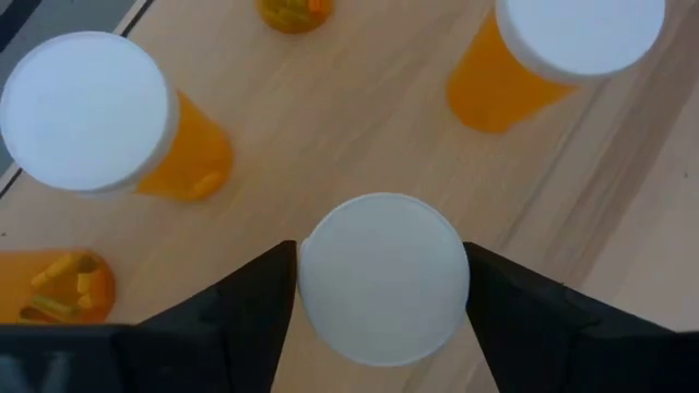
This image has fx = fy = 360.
Input: Reading the objects left to right like words in a sentence, does the bottle at (x=552, y=44) come before or after the white cap at (x=384, y=282)? Format: JSON
Output: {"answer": "after"}
Input: Which of the two gets the smaller horizontal pixel coordinate, the white cap at (x=384, y=282) or the bottle at (x=552, y=44)? Format: JSON
Output: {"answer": "the white cap"}
Input: Pushing a blind up over this picture from the bottom, which disappears first: the white cap at (x=384, y=282) or the bottle at (x=552, y=44)? Format: JSON
Output: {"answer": "the white cap"}
Input: A graduated filter darkens the photo progressively toward its bottom edge. Which of the white cap at (x=384, y=282) or the bottle at (x=552, y=44) gets darkened more? Format: JSON
Output: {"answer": "the white cap"}
